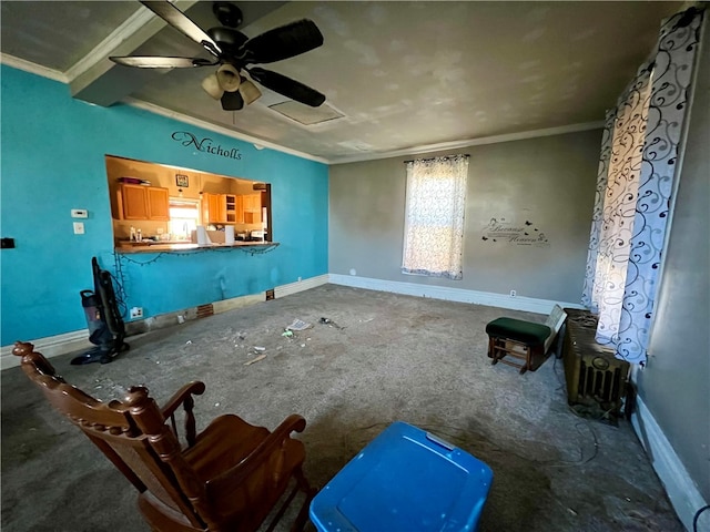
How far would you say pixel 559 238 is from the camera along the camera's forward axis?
389 cm

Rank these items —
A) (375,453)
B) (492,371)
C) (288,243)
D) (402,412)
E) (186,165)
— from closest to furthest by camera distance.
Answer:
(375,453) → (402,412) → (492,371) → (186,165) → (288,243)

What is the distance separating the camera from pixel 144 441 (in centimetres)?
59

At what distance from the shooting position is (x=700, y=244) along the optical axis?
131cm

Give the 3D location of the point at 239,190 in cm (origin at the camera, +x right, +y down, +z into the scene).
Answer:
(-273, -179, 652)

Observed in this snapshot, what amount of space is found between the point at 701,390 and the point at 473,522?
4.09 feet

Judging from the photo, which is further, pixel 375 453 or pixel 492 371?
pixel 492 371

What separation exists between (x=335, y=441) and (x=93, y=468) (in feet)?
4.21

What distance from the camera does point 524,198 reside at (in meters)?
4.07

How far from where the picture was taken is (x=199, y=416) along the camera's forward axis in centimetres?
184

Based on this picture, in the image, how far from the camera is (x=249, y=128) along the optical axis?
3822mm

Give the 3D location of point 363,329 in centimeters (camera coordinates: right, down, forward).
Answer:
(10, 79, 341)

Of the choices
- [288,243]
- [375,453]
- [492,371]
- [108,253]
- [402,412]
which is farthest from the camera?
[288,243]

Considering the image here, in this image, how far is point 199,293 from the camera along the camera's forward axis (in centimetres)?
381

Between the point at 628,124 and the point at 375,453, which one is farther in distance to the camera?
the point at 628,124

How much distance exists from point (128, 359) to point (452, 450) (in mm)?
2919

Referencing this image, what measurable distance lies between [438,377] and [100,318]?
125 inches

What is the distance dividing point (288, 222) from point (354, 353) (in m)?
3.03

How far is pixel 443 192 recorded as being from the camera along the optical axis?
15.2 feet

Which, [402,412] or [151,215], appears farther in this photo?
[151,215]

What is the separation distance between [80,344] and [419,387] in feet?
11.1

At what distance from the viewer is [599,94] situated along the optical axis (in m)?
2.76

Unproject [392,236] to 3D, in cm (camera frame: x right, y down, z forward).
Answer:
(71, -56, 528)
